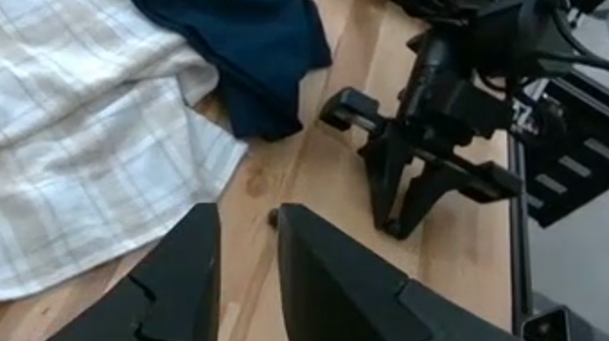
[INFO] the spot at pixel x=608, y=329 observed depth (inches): 83.4
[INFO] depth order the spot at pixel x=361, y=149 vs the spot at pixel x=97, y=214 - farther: spot at pixel x=361, y=149
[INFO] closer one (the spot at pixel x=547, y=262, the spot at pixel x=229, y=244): spot at pixel x=229, y=244
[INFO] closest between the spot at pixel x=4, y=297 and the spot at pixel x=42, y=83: spot at pixel x=4, y=297
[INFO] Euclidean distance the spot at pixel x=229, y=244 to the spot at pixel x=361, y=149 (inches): 6.9
